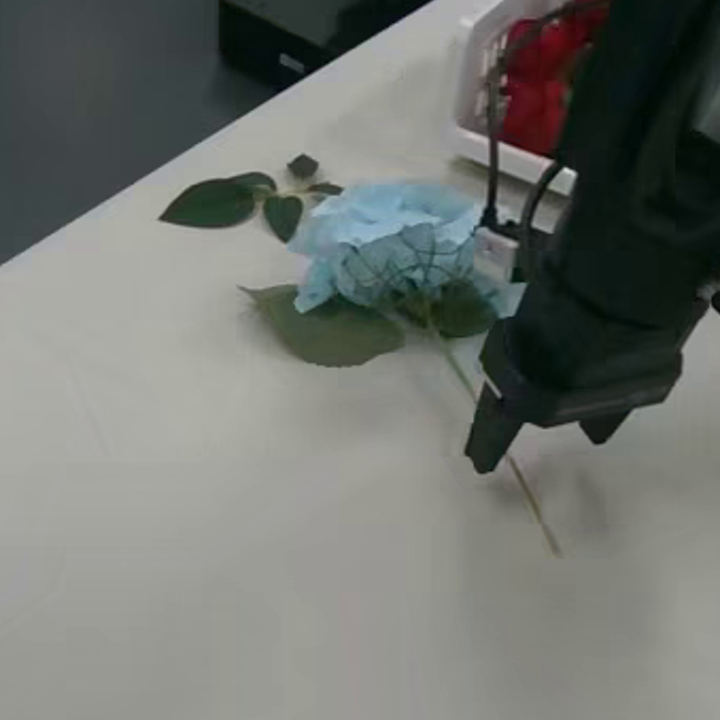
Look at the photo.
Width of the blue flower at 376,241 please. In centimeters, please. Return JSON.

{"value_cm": 8.0}

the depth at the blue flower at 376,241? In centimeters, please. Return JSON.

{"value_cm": 53.4}

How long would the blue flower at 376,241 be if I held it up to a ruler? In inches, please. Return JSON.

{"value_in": 4.7}

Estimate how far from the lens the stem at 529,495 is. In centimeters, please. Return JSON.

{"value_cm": 52.8}

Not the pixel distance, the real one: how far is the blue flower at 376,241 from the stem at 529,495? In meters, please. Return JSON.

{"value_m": 0.190}

